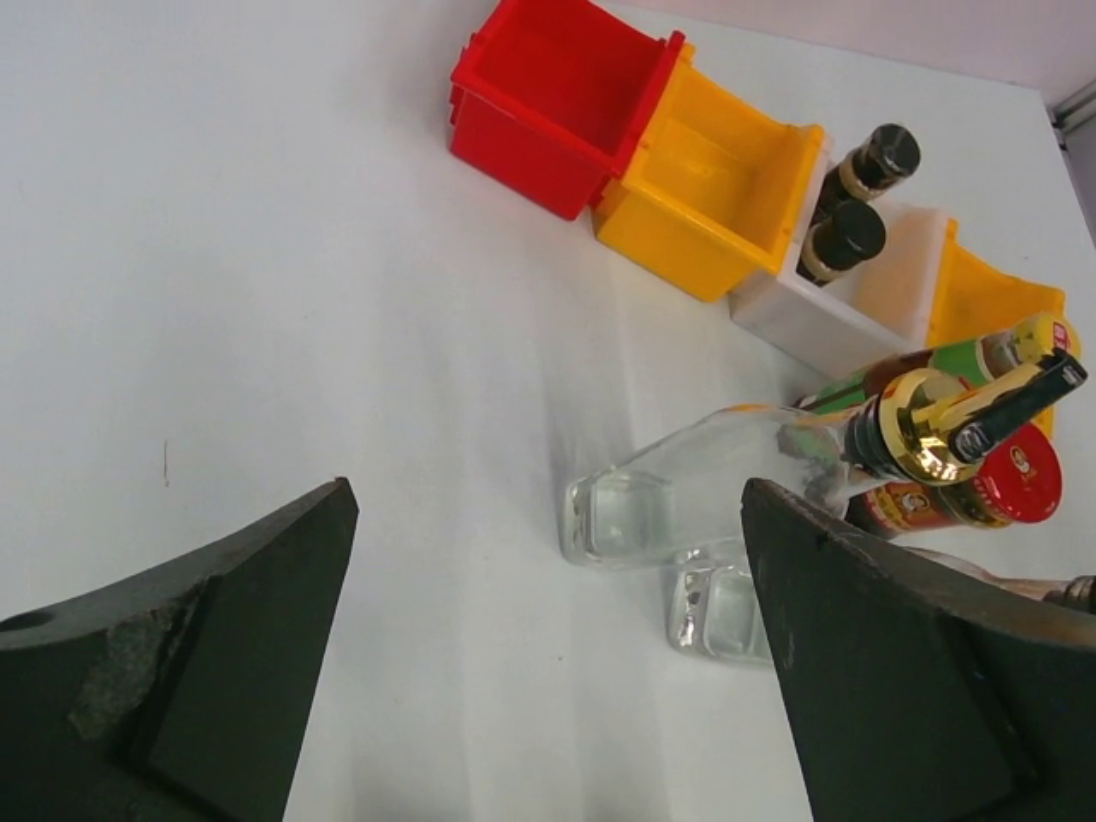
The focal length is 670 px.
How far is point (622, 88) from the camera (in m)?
0.527
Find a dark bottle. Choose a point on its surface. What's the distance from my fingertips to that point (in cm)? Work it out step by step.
Where the fingertips would meet: pixel (545, 496), depth ≈ 14.9 cm
Dark bottle: pixel (850, 235), depth ≈ 42.9 cm
Ahead = object depth − fingertip depth = 42.9 − 14.9 = 28.0 cm
Right of the fingertips ≈ 19.3 cm
Down from the fingertips ≈ -13.4 cm
Straight-line distance = √(ahead² + right² + down²) = √(28.0² + 19.3² + (-13.4)²) = 36.6 cm
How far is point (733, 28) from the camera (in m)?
0.606
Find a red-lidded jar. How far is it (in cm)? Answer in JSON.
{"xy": [1018, 483], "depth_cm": 37.5}
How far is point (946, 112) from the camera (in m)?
0.679
